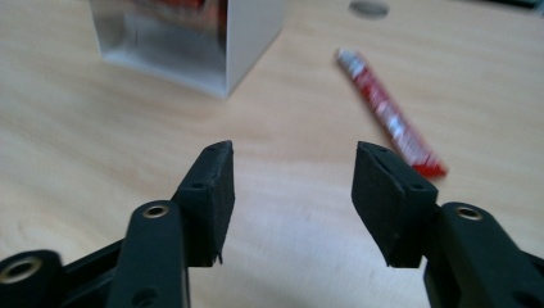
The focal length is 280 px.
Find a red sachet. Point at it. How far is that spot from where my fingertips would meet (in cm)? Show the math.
Where the fingertips would meet: pixel (293, 169), depth ~ 11.2 cm
Red sachet: pixel (389, 113), depth ~ 21.5 cm
Forward = object depth - fingertip depth = 21.5 - 11.2 = 10.3 cm
Right of the fingertips ~ 8.2 cm
Down from the fingertips ~ -3.8 cm
Distance = sqrt(forward**2 + right**2 + down**2) = sqrt(10.3**2 + 8.2**2 + (-3.8)**2) = 13.7 cm
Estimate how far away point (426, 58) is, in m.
0.284
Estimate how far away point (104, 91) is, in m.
0.236
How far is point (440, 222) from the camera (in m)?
0.069
